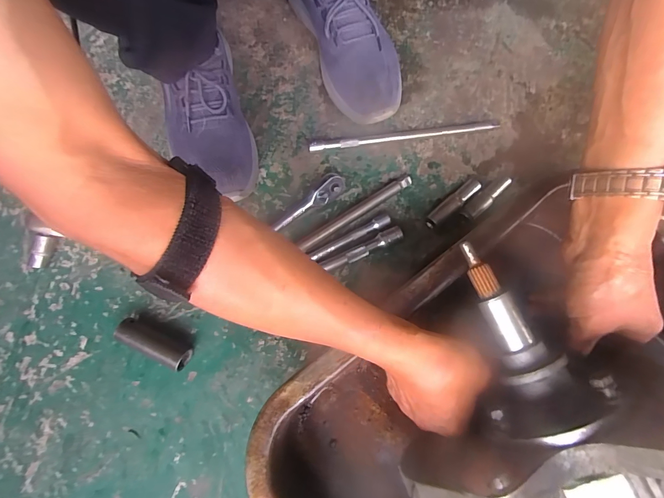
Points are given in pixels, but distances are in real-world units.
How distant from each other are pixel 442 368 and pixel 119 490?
34.4cm

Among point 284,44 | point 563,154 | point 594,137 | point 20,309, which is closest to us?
point 594,137

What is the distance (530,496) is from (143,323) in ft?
1.23

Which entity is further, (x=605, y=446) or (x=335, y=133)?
(x=335, y=133)

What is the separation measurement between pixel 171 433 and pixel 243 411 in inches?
2.97

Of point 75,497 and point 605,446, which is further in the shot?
point 75,497

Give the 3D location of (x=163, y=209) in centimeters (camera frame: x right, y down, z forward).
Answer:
(-8.5, -2.0, 17.8)

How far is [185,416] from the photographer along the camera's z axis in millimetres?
373

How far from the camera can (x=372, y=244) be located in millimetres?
415

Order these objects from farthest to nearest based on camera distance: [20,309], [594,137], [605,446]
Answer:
1. [20,309]
2. [594,137]
3. [605,446]

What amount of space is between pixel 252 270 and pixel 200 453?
276 mm

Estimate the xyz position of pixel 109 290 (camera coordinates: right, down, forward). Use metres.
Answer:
(-0.258, 0.048, 0.411)

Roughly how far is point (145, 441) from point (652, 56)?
0.52 meters

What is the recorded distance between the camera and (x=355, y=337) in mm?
234

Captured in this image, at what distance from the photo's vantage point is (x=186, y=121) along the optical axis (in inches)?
16.14

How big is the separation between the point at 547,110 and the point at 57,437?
701mm

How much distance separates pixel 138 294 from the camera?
41.3 cm

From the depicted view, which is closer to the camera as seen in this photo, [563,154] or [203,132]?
[203,132]

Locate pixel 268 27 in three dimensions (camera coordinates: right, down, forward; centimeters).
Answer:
(-9.2, -32.4, 51.8)

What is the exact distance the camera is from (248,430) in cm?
37.6

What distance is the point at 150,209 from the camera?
0.17 meters

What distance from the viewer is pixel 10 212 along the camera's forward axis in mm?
435

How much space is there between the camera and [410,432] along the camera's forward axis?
364mm
